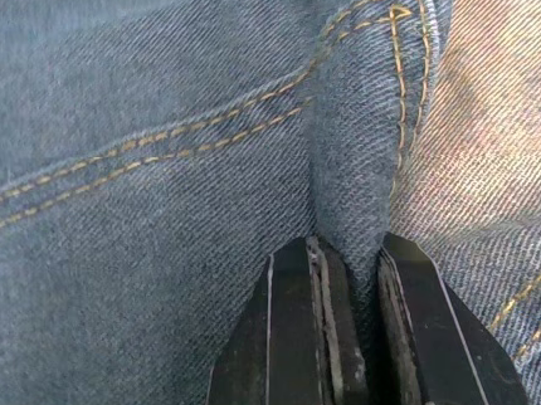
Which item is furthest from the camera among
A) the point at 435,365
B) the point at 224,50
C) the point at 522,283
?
the point at 224,50

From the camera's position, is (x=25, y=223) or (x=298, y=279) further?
(x=25, y=223)

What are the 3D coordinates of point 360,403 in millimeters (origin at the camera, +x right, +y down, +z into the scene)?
(11, 25, 61)

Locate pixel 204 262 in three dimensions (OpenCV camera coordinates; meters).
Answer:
(-0.013, 0.012, 0.099)

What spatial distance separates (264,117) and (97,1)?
0.195 feet

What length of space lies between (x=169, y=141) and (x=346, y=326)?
0.200 feet

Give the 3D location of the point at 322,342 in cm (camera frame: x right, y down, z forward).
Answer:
(0.7, 1.9, 6.6)

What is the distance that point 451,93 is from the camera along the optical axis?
101 mm

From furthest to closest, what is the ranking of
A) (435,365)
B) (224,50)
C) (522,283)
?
(224,50), (522,283), (435,365)

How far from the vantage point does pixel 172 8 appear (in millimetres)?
124

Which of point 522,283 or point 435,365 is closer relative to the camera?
point 435,365

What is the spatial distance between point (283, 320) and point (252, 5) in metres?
0.081

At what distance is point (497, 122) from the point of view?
0.328ft

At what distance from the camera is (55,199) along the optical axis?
0.354 ft

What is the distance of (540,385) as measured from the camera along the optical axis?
0.081 m

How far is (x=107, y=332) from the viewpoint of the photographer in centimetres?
9.6

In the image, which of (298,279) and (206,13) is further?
(206,13)

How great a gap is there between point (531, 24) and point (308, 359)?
9.6cm

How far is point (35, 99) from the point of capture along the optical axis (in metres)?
0.119

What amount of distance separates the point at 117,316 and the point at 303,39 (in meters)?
0.070

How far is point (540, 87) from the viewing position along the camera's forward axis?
0.338 feet

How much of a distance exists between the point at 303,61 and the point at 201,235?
4.4cm

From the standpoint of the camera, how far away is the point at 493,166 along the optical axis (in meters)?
0.097
